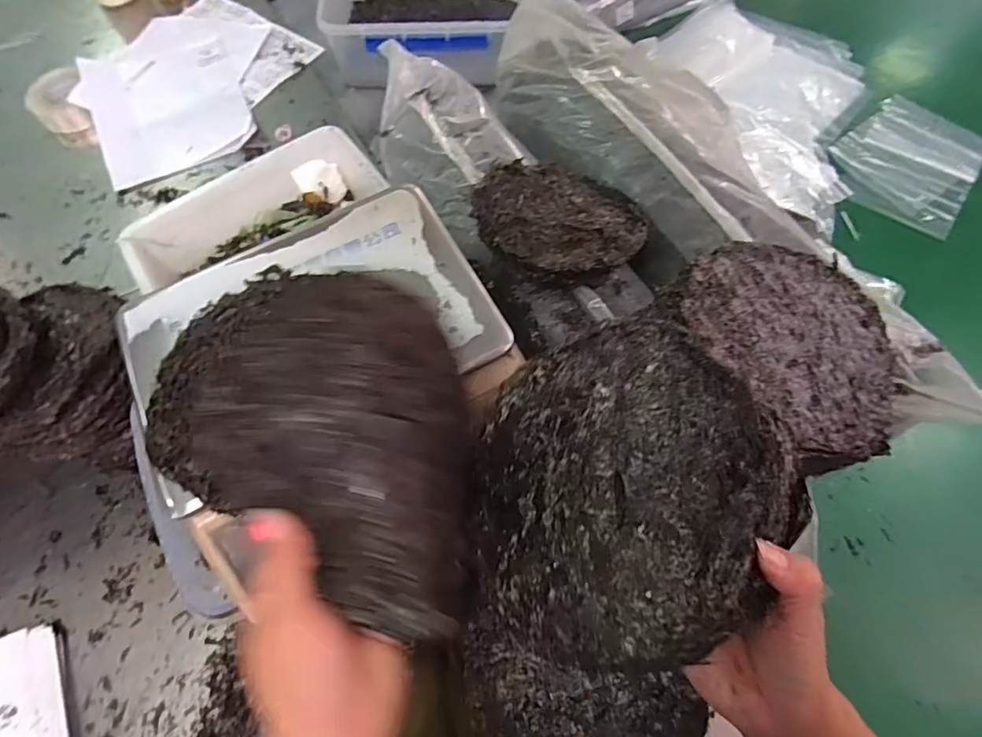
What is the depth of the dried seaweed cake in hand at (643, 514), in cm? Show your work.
Edge pixels: (641, 314), (641, 669)
Real size ≈ 22.1 cm
Size in the image = 669 − 314 = 355 px
Focal length ≈ 540 px
Depth = focal length × real size ÷ size in the image = 540 × 22.1 ÷ 355 = 33.6 cm
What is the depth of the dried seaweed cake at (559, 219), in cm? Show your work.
Edge pixels: (472, 189), (640, 250)
Real size ≈ 21.8 cm
Size in the image = √((640 − 472)² + (250 − 189)²) = 179 px
Depth = focal length × real size ÷ size in the image = 540 × 21.8 ÷ 179 = 65.8 cm
